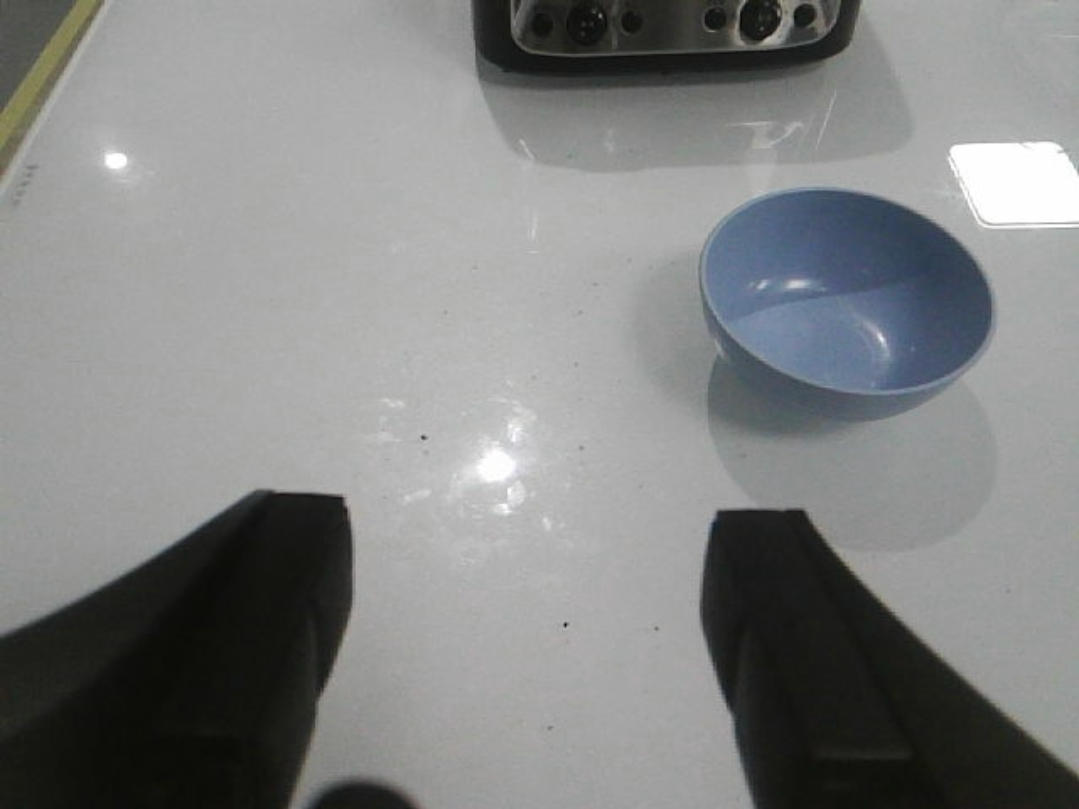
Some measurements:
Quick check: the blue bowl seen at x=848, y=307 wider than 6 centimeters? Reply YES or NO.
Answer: YES
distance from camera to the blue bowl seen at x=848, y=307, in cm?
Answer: 44.6 centimeters from the camera.
